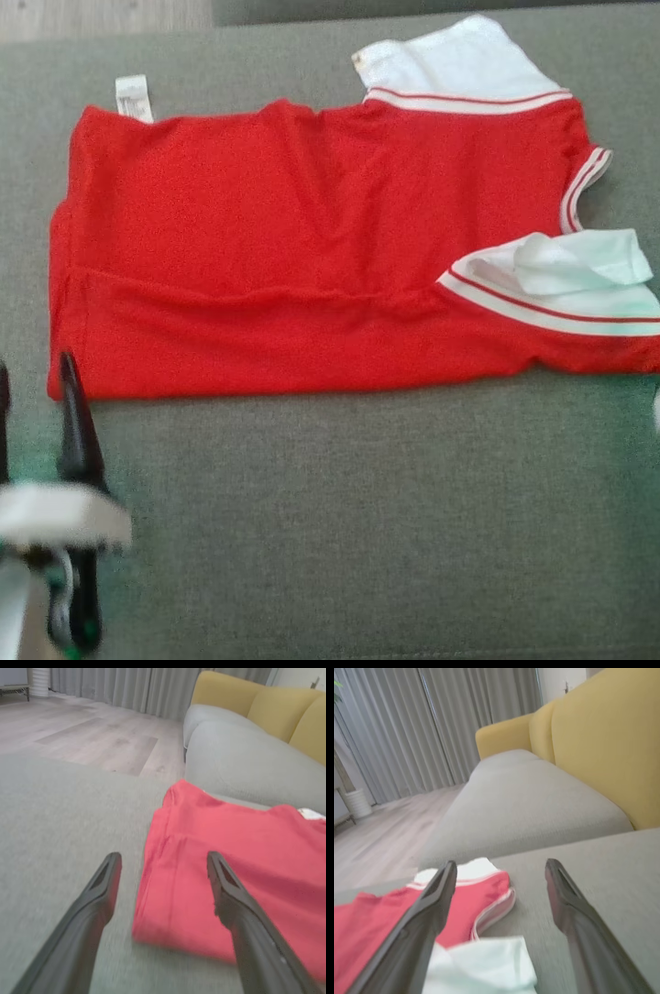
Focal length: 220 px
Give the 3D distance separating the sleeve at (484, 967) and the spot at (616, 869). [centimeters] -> Around 20.5 centimeters.
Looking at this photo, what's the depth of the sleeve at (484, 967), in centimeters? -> Around 17.3 centimeters.
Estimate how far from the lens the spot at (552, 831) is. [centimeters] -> Around 53.1 centimeters.
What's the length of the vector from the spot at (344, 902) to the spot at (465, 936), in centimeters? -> Around 29.1 centimeters.
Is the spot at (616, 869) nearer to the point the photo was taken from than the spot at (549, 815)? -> Yep.
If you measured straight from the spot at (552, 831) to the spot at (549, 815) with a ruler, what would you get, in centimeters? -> Around 5.3 centimeters.
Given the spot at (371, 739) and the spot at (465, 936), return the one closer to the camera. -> The spot at (465, 936).
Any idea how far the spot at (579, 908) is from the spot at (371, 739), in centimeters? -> Around 414.7 centimeters.
